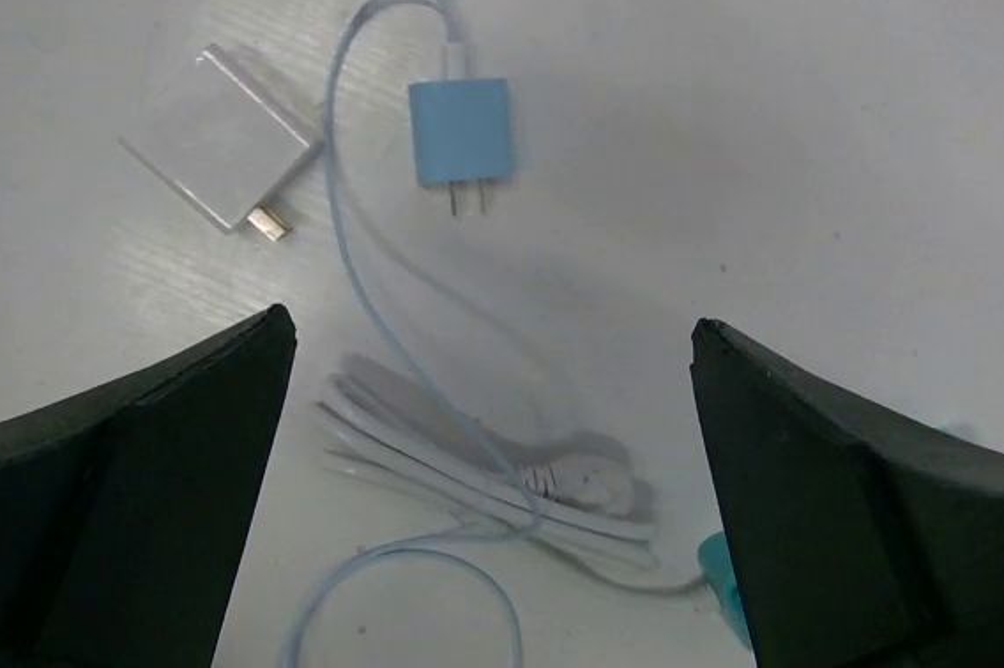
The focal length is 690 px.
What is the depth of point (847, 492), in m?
0.080
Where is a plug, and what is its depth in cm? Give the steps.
Position in the image: (460, 115)
Endpoints: (457, 77), (467, 186)
Size in the image = √((467 - 457)² + (186 - 77)²) = 109 px
Actual size ≈ 4.6 cm
Depth = focal length · actual size / size in the image = 690 · 4.6 / 109 = 29.1 cm
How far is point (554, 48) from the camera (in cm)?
32.1
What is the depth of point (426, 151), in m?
0.292
